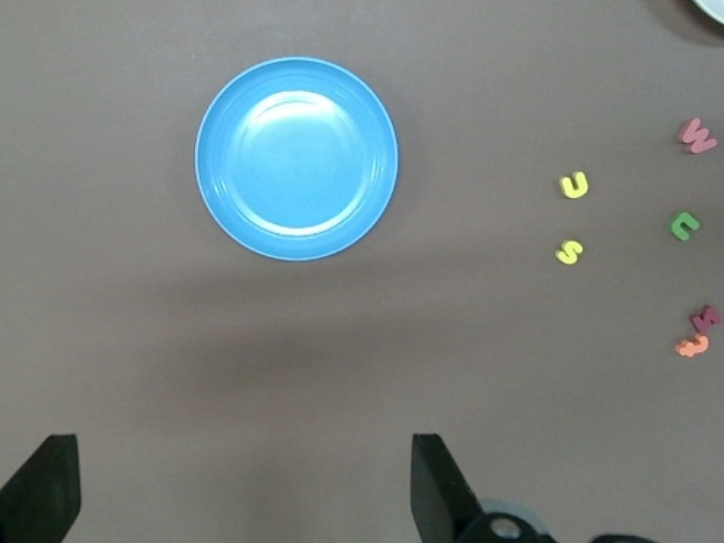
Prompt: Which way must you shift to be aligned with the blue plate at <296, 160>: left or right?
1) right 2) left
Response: 1)

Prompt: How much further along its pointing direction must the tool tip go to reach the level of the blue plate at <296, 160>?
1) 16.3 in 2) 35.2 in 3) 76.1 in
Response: 1)

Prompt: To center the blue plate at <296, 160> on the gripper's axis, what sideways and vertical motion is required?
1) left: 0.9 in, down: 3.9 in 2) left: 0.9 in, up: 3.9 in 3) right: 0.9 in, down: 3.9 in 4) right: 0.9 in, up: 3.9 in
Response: 4)

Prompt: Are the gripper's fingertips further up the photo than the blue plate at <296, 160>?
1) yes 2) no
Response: 2)

